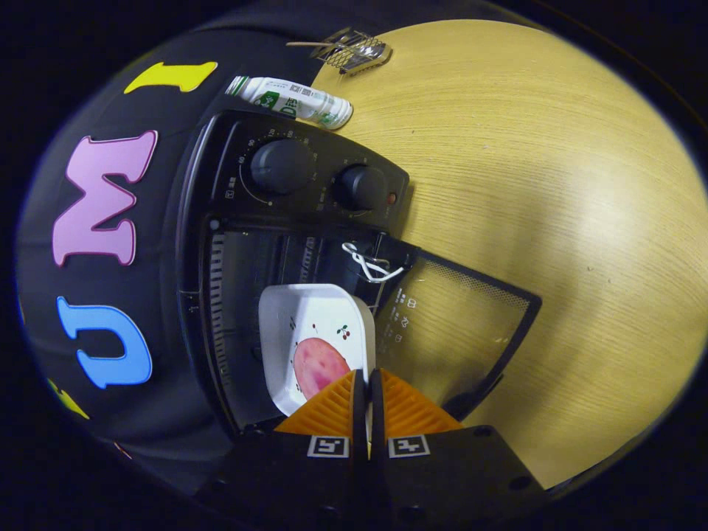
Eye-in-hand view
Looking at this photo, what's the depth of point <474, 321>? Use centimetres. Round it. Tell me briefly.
Point <474, 321> sits about 18 cm away.
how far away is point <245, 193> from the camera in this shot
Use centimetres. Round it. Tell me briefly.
12 cm, roughly.
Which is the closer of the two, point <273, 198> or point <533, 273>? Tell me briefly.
Point <273, 198> is in front.
